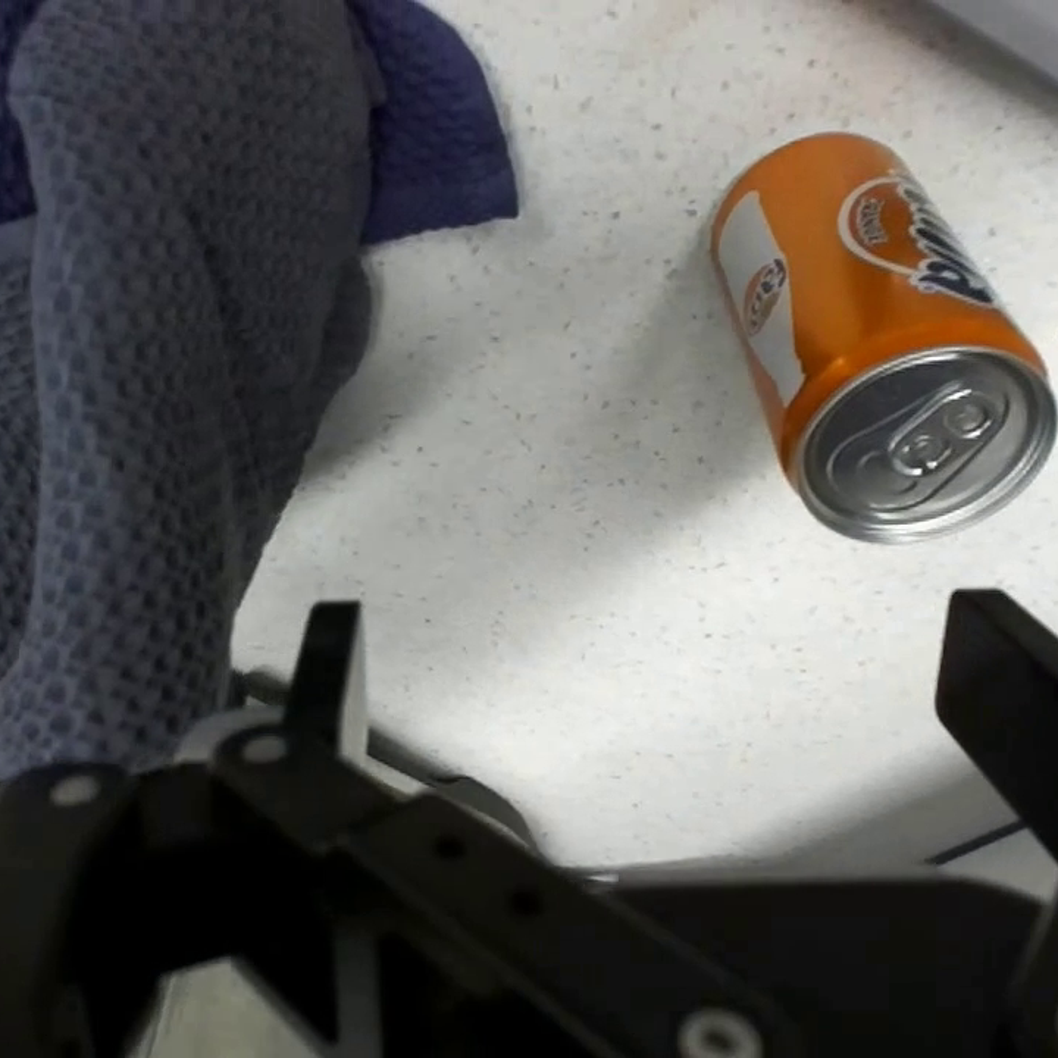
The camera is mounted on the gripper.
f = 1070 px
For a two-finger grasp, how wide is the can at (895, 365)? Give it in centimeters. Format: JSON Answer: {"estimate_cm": 5.4}
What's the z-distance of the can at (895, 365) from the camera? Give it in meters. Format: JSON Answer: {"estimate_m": 0.217}
